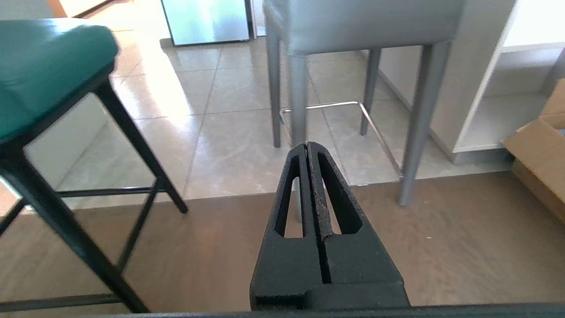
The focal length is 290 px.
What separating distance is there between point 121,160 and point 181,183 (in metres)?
0.337

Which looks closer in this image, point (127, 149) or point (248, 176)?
point (248, 176)

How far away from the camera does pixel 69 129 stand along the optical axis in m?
1.193

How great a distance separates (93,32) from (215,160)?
0.705 m

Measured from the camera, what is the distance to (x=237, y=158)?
119.7cm

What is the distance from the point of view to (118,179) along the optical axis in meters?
1.129

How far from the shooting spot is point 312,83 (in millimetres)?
1705

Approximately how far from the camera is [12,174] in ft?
1.354

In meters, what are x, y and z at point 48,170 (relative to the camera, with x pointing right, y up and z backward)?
(-0.912, -0.031, -1.069)

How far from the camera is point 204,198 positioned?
103.4 cm

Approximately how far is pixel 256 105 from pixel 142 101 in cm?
67.6

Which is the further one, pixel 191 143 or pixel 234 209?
pixel 191 143

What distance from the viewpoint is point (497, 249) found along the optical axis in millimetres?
830

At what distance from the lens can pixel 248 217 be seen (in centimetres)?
96.3

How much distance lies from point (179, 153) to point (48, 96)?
82.6cm

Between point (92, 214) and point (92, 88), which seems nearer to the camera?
point (92, 88)

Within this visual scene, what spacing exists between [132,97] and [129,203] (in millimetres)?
905

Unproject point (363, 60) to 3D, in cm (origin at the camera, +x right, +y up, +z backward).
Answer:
(53.1, 70.0, -194.9)

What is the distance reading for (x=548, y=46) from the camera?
0.775 m

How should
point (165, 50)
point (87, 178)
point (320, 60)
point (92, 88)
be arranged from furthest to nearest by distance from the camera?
point (165, 50)
point (320, 60)
point (87, 178)
point (92, 88)

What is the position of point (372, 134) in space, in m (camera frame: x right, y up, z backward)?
(0.390, 0.124, -1.287)

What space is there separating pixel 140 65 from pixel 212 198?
1560 mm

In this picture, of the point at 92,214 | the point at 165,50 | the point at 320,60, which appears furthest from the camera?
the point at 165,50
